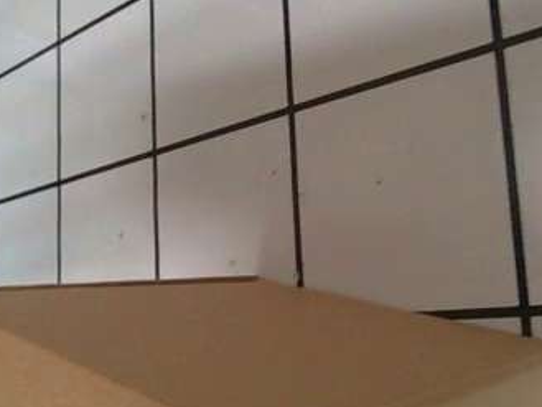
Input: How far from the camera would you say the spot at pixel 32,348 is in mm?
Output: About 158 millimeters
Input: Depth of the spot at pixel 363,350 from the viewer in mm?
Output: About 179 millimeters
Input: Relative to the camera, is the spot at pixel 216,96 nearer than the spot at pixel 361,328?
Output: No
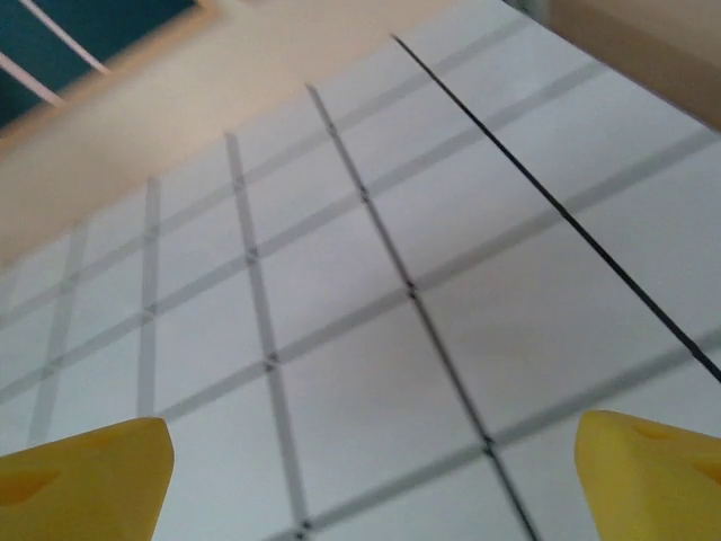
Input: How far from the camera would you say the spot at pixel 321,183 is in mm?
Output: About 366 millimeters
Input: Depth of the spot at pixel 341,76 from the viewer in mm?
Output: About 452 millimeters
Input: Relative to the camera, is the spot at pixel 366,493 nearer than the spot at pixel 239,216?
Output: Yes
